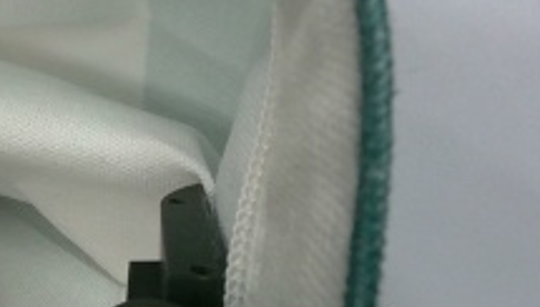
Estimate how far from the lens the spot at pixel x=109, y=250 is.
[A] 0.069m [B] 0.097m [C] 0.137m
[C]

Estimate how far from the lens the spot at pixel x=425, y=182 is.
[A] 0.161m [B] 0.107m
[A]

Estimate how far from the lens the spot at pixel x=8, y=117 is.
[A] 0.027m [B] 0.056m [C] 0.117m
[C]

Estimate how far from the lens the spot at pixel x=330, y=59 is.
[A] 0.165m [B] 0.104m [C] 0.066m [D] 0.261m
[C]

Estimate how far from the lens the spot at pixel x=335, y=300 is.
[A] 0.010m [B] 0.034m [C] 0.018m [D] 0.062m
[D]

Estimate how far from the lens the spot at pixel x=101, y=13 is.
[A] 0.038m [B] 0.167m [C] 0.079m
[B]

